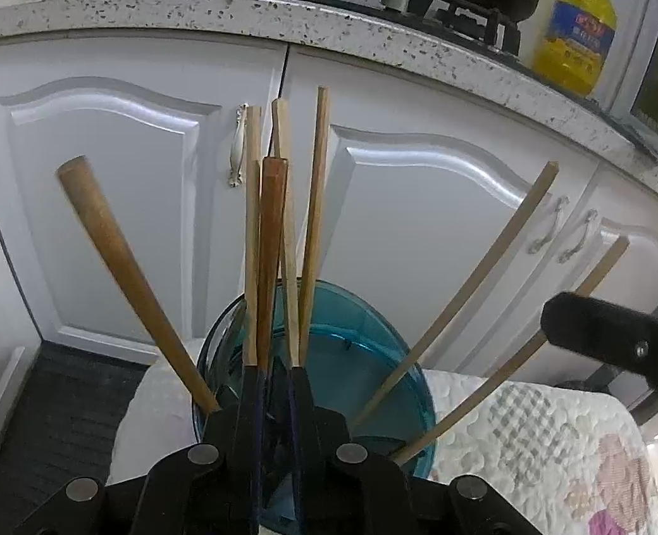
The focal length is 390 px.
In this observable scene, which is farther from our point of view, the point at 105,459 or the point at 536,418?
the point at 105,459

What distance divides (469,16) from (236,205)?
575mm

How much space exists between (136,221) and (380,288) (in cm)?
37.9

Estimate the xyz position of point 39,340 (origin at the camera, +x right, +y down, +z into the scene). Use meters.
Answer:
(-0.649, 0.162, 0.693)

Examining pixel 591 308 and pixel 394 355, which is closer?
pixel 591 308

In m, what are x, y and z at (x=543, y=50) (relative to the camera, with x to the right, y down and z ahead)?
(0.557, -0.540, 0.760)

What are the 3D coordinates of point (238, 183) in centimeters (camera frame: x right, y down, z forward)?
(-11.0, -10.5, 46.6)

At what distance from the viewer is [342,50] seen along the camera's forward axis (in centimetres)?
34.5

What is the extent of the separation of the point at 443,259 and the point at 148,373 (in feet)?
1.42

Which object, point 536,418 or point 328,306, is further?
point 536,418

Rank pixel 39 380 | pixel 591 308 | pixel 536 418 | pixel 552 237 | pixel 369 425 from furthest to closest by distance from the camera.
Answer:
pixel 39 380
pixel 552 237
pixel 536 418
pixel 369 425
pixel 591 308

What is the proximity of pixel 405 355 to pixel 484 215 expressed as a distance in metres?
0.38

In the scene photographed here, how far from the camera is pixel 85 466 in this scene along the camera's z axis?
1.887 feet

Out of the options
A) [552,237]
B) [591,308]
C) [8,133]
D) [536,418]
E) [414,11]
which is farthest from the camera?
[414,11]

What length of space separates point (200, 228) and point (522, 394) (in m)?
0.46

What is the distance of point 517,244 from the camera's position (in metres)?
0.55

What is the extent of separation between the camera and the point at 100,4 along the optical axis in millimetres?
281

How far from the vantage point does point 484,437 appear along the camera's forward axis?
32.0 centimetres

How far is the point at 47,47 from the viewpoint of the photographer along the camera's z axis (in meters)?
0.32

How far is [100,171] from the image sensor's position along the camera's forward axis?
443 mm

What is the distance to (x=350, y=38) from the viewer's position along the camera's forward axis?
337mm

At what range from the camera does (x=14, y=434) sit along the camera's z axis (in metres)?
0.55

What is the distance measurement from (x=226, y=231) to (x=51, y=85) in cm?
31.3
